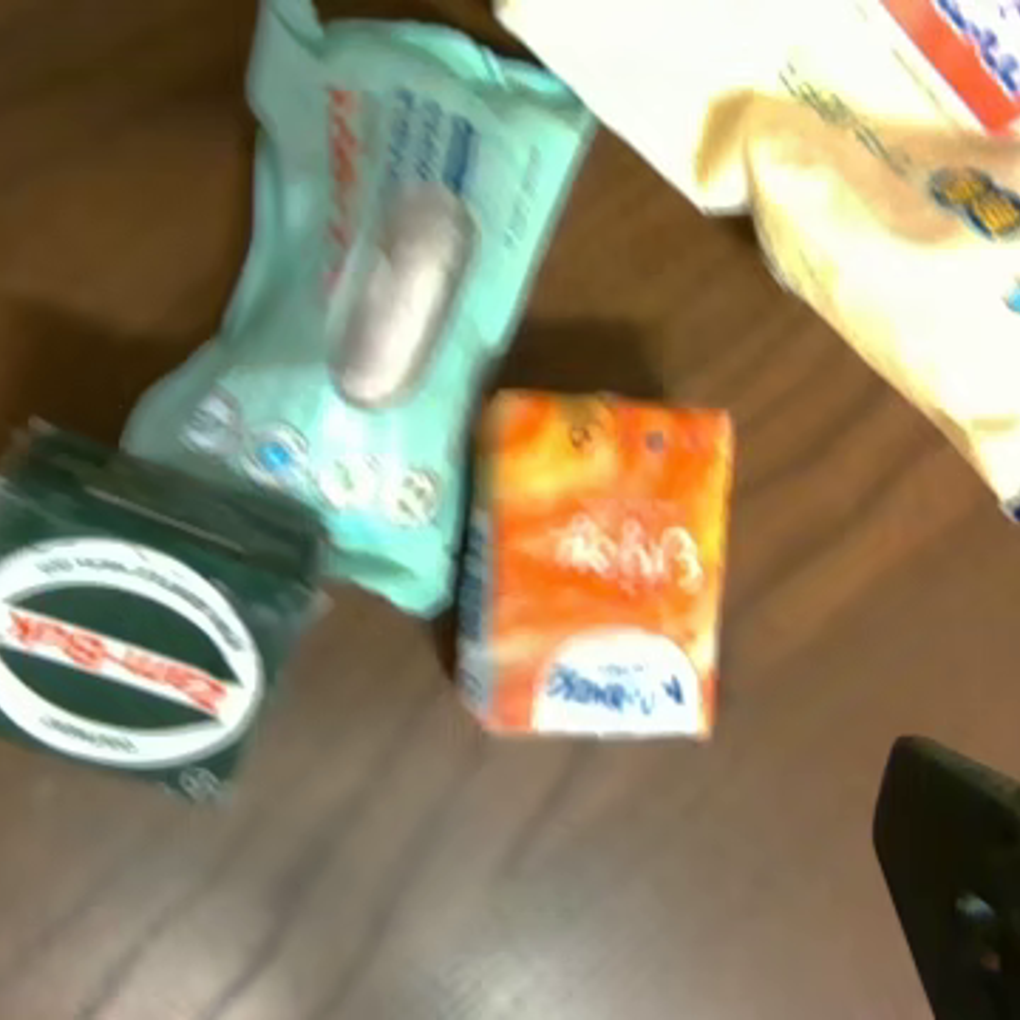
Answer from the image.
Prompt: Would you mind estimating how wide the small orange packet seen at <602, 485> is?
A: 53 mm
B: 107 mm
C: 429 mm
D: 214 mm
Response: A

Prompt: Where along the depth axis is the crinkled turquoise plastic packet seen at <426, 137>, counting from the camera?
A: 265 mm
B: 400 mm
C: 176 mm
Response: C

